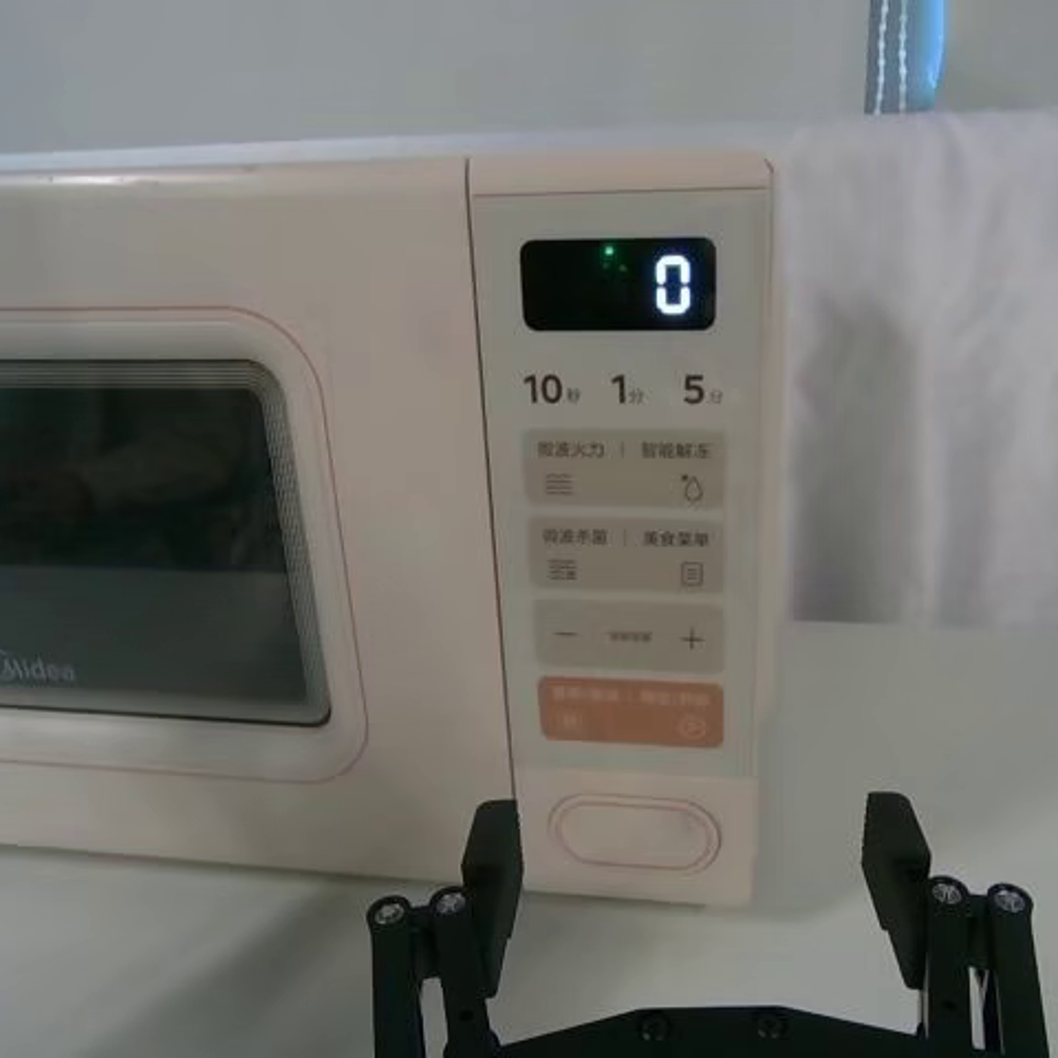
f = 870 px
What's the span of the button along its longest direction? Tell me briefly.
5.8 cm or so.
